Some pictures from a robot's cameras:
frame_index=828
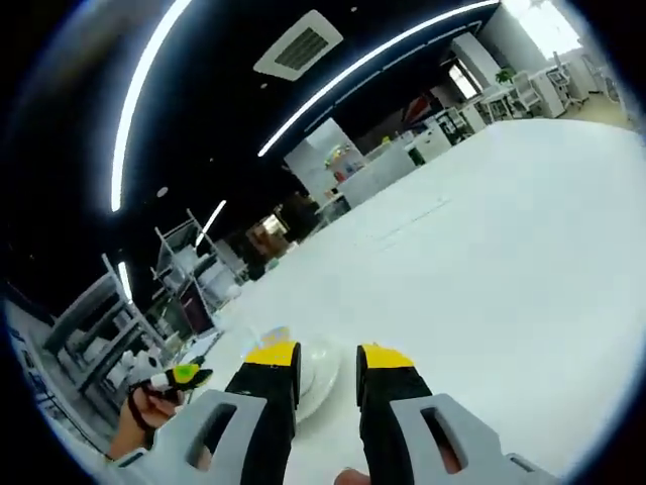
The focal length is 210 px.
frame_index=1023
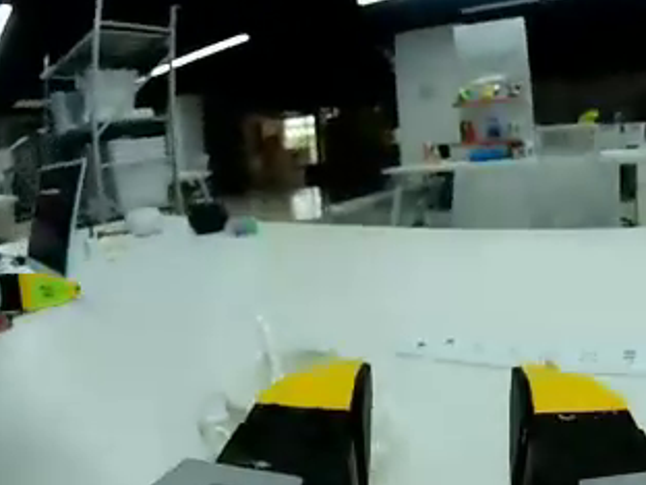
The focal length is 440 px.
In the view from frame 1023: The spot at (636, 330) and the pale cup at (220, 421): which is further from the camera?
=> spot at (636, 330)
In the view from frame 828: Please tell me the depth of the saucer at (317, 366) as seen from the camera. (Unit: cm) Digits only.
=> 24.8
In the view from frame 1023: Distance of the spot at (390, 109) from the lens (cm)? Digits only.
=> 557.5
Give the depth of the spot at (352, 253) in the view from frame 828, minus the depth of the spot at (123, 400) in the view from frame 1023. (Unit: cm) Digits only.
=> 13.0
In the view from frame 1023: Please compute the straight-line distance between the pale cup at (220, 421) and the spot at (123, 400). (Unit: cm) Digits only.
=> 20.1
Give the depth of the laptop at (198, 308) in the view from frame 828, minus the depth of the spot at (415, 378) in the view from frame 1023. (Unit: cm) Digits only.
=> 35.9
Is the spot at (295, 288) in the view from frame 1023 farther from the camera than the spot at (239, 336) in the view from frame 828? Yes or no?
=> Yes
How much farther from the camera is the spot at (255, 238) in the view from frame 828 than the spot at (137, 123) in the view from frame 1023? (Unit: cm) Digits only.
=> 313.2
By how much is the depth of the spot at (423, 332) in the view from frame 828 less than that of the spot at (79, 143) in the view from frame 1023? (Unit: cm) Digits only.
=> 263.6
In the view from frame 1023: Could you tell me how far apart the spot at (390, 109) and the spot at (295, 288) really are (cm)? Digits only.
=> 524.3
